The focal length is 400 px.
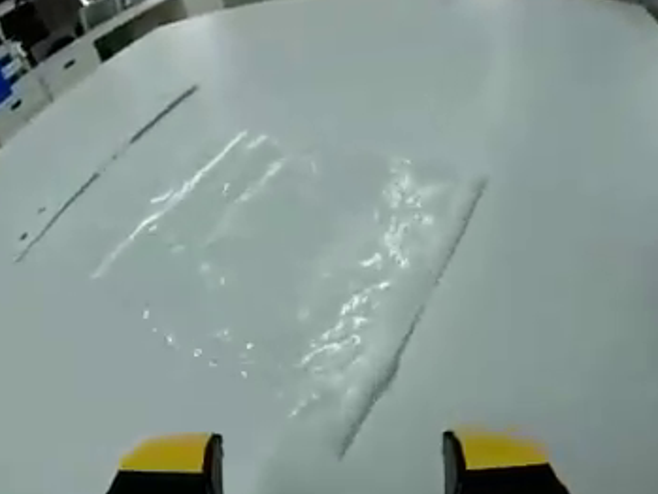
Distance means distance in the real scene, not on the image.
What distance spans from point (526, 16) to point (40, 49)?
3746mm

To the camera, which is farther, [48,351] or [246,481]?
[48,351]

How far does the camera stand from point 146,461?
81 mm

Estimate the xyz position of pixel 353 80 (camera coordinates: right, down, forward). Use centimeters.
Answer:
(2.3, -15.6, 35.0)

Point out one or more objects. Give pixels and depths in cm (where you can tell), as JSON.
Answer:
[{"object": "white bench", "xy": [600, 291], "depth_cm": 15.3}, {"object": "clear resealable bag", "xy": [276, 251]}]

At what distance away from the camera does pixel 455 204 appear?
0.211m

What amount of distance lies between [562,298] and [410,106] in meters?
0.196

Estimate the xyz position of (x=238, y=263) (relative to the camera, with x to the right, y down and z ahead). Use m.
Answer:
(-0.050, 0.009, 0.220)

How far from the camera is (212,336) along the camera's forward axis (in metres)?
0.188

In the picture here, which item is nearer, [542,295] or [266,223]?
[542,295]

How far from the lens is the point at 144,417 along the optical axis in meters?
0.163

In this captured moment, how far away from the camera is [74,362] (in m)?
0.195

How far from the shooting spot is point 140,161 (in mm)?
346

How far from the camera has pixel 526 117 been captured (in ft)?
0.836

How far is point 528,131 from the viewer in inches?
9.56

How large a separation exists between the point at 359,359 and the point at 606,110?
0.879 feet

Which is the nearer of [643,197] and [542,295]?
[542,295]

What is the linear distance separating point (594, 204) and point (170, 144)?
0.349 meters
